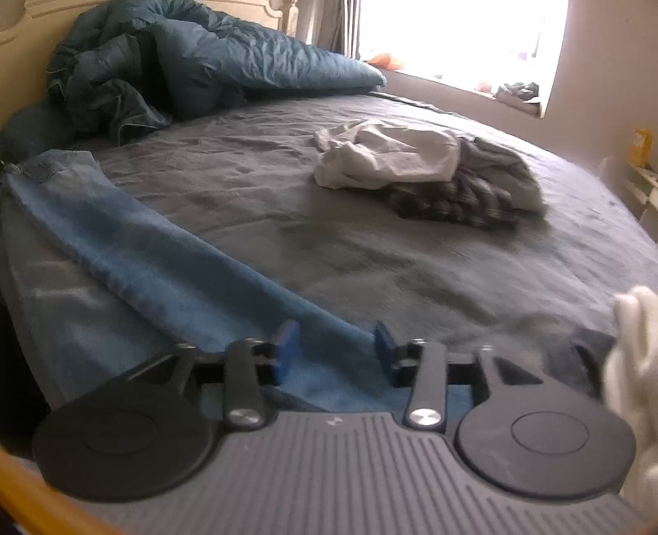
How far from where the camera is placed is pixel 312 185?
0.460 meters

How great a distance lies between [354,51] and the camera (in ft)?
6.156

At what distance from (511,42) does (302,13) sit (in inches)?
65.41

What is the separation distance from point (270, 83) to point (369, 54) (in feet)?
5.659

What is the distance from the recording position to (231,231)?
0.339 metres

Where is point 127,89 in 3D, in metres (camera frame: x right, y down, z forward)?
(-0.477, -0.393, 0.510)

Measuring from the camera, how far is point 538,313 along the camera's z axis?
0.939 feet

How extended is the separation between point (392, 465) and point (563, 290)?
41.0 cm

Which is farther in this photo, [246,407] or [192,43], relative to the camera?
[192,43]

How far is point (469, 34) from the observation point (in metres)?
1.821

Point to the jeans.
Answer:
[123, 255]

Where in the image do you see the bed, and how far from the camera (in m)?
(369, 255), 0.336 m

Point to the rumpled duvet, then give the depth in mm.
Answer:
(198, 57), 600 mm

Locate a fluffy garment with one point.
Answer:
(632, 362)

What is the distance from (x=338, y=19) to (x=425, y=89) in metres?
0.852

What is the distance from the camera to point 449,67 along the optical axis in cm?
204.7

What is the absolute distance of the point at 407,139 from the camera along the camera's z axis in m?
0.474

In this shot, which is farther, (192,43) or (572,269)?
(192,43)

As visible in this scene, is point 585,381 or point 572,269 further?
point 572,269

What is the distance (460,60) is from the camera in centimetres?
198.0

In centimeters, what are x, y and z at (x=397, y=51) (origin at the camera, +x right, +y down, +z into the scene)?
(52.7, -173.3, 209.8)

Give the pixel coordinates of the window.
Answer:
(452, 37)
